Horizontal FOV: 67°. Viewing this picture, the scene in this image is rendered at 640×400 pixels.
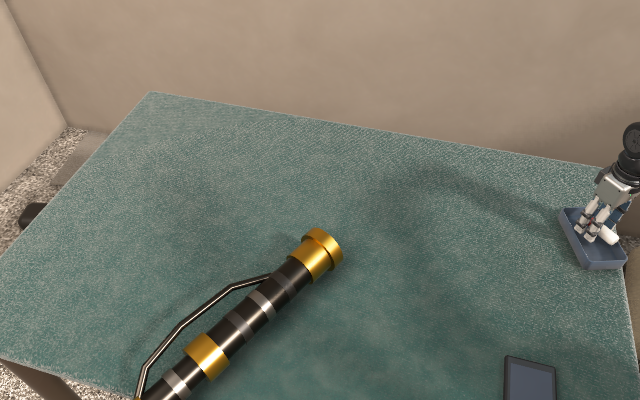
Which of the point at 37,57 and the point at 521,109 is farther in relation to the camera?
the point at 37,57

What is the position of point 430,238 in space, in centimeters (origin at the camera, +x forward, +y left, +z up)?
(114.0, -26.2, -9.1)

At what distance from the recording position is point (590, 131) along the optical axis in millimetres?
1742

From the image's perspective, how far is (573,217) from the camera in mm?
1175

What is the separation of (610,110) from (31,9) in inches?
92.03

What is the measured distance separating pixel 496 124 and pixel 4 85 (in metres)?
2.12

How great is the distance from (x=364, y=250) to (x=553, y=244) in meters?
0.44

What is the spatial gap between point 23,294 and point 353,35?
4.271 feet

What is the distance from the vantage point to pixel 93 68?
7.263ft

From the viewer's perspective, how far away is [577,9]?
1.46 metres

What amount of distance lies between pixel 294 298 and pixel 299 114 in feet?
3.89

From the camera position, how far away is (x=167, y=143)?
4.535 ft

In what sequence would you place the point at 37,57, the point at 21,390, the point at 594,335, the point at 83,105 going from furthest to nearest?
the point at 83,105 → the point at 37,57 → the point at 21,390 → the point at 594,335

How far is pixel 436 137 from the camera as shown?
6.407 feet

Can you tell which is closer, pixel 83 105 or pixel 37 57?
pixel 37 57

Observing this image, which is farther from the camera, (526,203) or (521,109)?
(521,109)

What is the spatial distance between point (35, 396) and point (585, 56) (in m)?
2.14

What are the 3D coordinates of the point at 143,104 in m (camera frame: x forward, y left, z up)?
(1.510, 0.555, 0.300)

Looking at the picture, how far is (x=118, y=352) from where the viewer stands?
3.135 feet

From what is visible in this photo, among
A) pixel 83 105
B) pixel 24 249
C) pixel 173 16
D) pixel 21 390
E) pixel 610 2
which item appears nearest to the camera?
pixel 24 249

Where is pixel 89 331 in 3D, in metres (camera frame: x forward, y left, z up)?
(0.987, 0.474, -0.270)

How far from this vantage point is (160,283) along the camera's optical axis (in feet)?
3.49

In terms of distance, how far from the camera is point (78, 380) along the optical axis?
0.94 m
